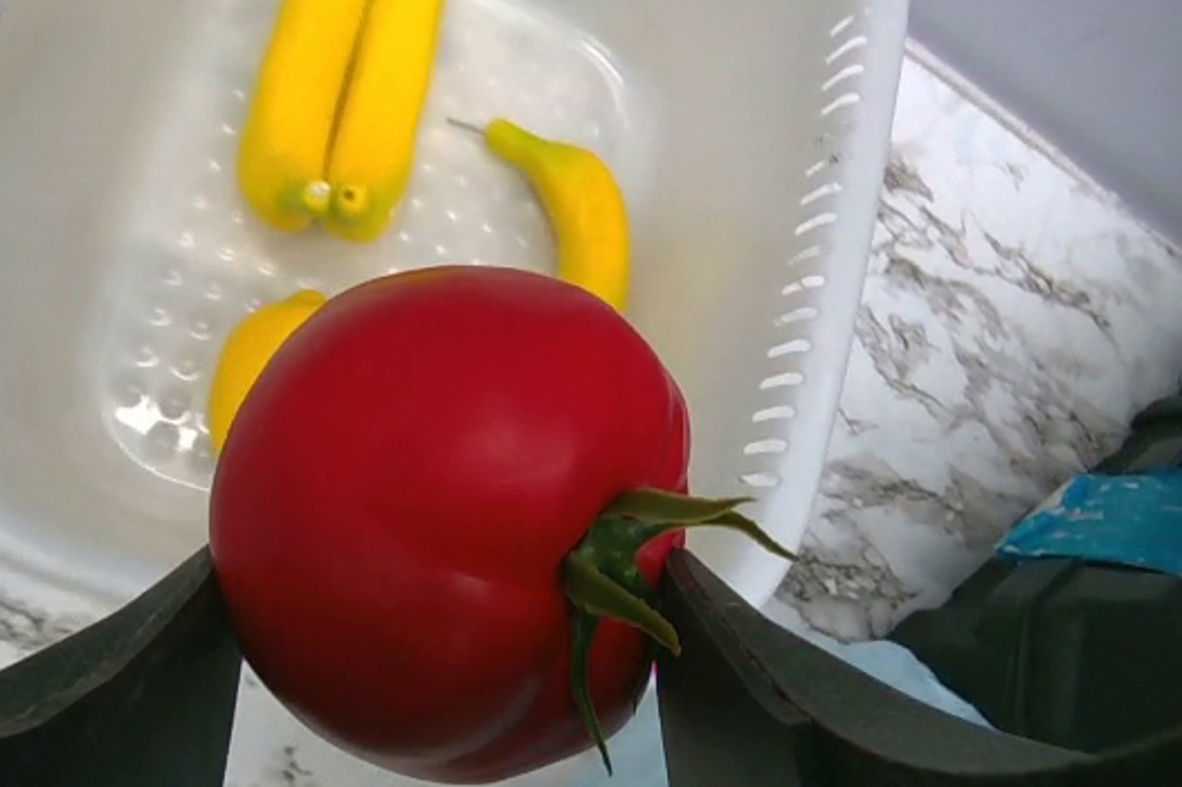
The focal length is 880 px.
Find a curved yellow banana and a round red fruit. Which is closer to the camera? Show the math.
Curved yellow banana: pixel (569, 201), depth: about 39.6 cm
Round red fruit: pixel (443, 516), depth: about 10.9 cm
Comparison: 10.9 < 39.6
Closer: round red fruit
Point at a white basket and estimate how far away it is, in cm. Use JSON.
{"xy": [873, 178], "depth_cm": 30.2}
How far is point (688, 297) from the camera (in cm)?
37.2
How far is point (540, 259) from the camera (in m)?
0.42
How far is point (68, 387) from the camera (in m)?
0.34
